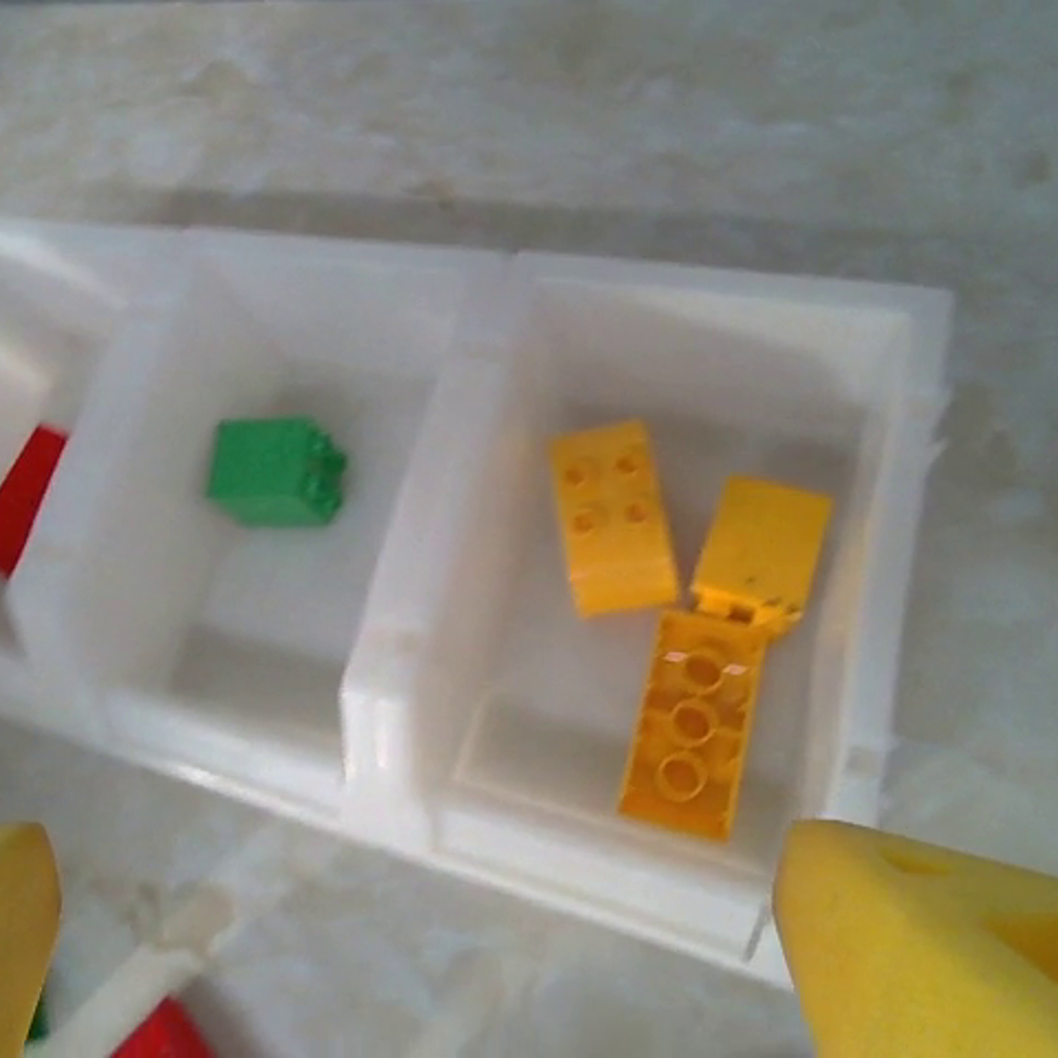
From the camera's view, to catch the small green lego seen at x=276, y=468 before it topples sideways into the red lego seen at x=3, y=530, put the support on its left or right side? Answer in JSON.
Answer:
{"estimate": "left"}
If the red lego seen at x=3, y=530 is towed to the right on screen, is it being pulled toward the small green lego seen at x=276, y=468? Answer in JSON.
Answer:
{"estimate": "yes"}
